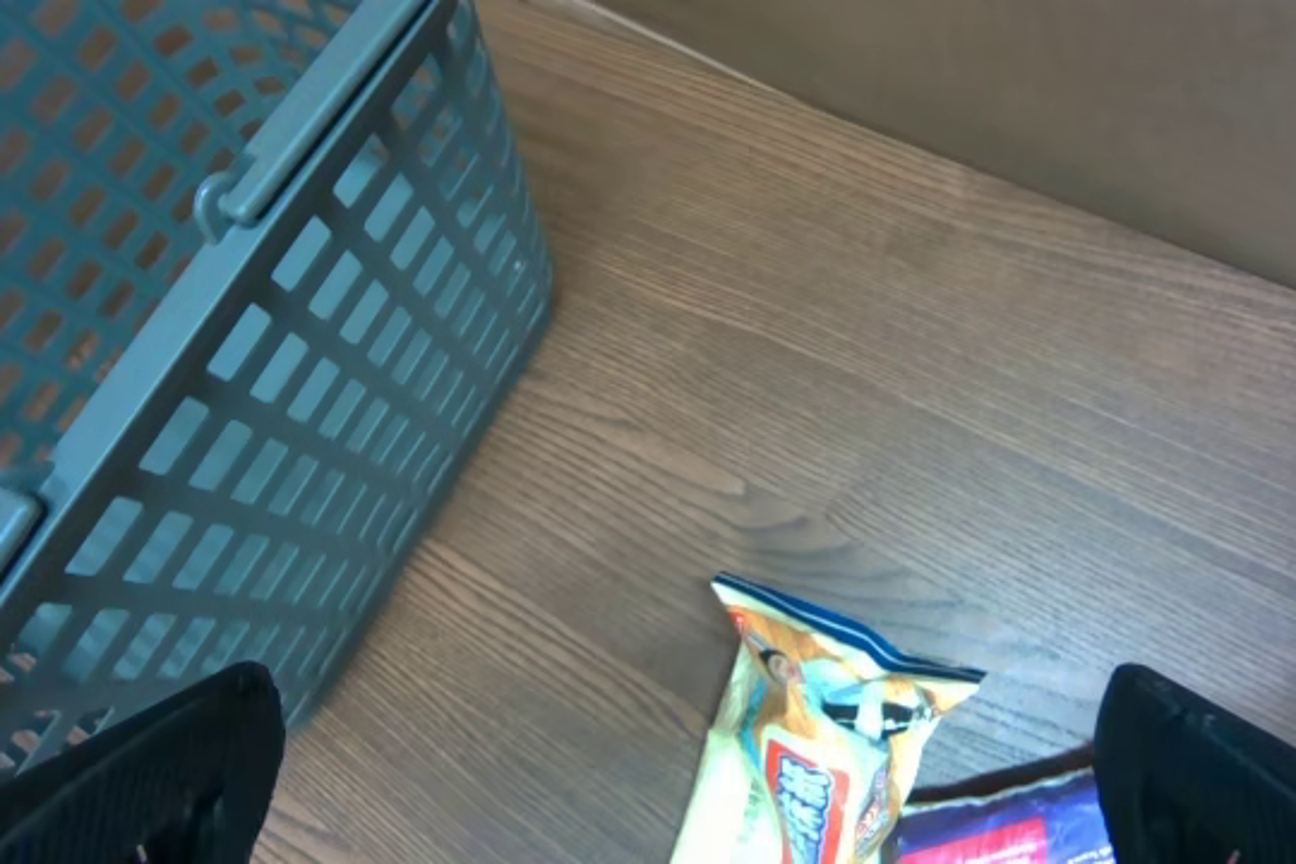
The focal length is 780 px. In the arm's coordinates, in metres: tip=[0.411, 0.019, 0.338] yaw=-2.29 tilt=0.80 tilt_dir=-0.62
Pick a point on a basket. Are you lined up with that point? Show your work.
Basket: at (226, 260)
Where the gripper would land if lowered vertically: (736, 710)
Gap right in the picture ≈ -0.135 m
Gap up in the picture ≈ 0.119 m
Picture right, in the arm's axes = (cos(yaw), sin(yaw)) = (cos(-2.29), sin(-2.29)) = (-0.659, -0.752)
Picture up, in the arm's axes = (-sin(yaw), cos(yaw)) = (0.752, -0.659)
Move = gap right × picture right + gap up × picture up = -0.135 × (-0.659, -0.752) + 0.119 × (0.752, -0.659) = (0.178, 0.023) m
Target = tip + move = (0.411, 0.019) + (0.178, 0.023) = (0.589, 0.042) m
Length of the move = √(0.178² + 0.023²) = 0.179 m
Lined up (within 0.02 m)? 0.179 ≥ 0.02, so no
